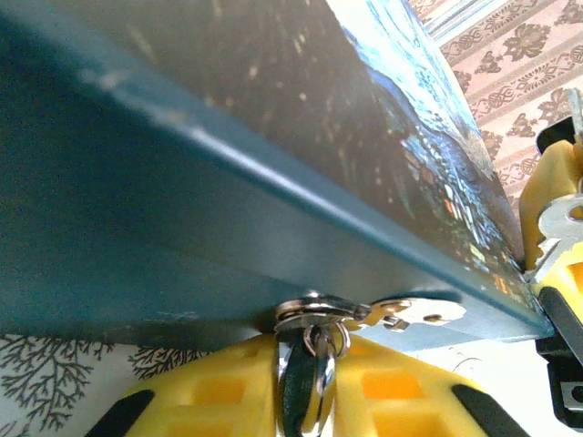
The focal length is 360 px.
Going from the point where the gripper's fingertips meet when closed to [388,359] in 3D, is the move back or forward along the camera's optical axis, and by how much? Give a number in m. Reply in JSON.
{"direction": "back", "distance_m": 0.019}

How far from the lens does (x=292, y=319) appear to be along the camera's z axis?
0.07 meters

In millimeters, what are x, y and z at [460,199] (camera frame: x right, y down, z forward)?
(34, -4, 72)

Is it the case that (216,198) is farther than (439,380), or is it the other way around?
(439,380)

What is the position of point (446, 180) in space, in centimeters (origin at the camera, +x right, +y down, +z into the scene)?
(3.0, -0.8, 6.9)

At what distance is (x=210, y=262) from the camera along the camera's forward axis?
48 millimetres

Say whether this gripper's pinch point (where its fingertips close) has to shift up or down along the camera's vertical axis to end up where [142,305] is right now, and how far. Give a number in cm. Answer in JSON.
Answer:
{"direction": "up", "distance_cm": 1.9}

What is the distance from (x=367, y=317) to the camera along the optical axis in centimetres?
6.7

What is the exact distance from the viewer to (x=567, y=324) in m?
0.10

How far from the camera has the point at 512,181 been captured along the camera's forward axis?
643 millimetres

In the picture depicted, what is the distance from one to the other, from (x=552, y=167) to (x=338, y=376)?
0.07m

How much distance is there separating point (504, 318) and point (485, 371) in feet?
0.76

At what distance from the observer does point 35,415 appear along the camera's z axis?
2.66 inches

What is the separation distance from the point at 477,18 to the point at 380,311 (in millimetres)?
812

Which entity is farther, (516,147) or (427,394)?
(516,147)

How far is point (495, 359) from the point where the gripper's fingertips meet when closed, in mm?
270

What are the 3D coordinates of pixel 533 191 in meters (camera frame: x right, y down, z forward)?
(0.066, -0.008, 0.098)

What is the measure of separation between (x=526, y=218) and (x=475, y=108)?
686 mm

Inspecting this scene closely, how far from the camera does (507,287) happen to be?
74mm

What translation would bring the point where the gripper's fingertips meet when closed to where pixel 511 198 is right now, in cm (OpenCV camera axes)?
(39.6, -7.1, 55.2)

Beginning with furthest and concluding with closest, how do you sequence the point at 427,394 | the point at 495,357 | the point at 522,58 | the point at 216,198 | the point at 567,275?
the point at 522,58 > the point at 495,357 > the point at 567,275 > the point at 427,394 > the point at 216,198

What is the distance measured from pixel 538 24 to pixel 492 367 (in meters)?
0.64

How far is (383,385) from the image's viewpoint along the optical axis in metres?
0.07

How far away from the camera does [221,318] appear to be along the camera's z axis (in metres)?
0.07

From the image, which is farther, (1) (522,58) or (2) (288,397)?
(1) (522,58)

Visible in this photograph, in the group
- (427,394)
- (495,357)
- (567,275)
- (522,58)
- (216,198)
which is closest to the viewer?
(216,198)

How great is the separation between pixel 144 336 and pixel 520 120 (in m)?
0.74
